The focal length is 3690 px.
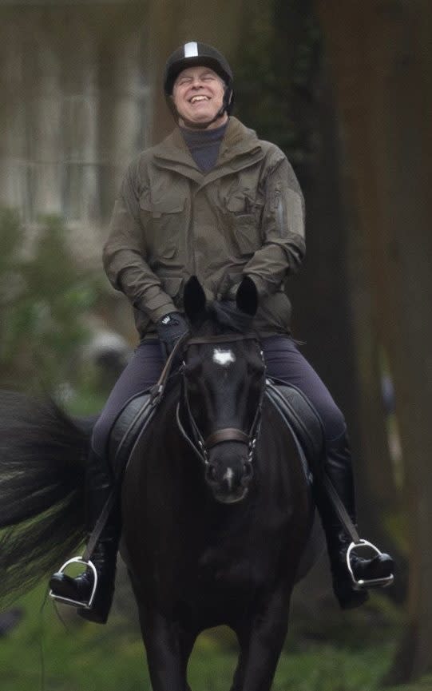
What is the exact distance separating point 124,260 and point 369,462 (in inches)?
821

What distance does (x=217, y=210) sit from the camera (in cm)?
1528

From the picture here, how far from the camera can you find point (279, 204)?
1531 cm

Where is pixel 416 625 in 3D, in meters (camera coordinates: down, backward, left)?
(1.95, -25.72, -1.40)

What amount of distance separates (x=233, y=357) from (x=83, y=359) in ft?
143

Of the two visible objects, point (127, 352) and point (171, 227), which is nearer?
point (171, 227)

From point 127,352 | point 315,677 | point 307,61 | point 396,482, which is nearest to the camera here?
point 315,677

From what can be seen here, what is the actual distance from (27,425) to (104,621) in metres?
1.35

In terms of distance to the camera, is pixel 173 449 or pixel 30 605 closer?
pixel 173 449

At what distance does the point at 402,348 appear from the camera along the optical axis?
25.4 metres

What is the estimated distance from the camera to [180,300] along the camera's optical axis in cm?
1540

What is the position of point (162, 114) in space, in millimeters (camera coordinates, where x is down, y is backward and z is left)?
(-1671, -26687, 387)

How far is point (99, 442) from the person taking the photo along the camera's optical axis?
1565cm

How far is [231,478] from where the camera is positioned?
13.5 m

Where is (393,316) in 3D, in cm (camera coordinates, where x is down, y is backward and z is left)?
(-20, -2559, -123)

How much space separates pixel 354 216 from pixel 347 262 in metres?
2.80

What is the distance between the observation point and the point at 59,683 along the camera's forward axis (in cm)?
2591

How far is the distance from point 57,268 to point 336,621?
18.7 meters

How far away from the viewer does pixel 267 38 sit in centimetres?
2703

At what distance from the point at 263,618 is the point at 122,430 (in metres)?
1.05

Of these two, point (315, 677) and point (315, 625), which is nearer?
point (315, 677)

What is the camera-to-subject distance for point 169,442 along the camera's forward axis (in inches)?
579

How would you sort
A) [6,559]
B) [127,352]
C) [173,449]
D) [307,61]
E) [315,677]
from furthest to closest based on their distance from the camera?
[127,352], [307,61], [315,677], [6,559], [173,449]
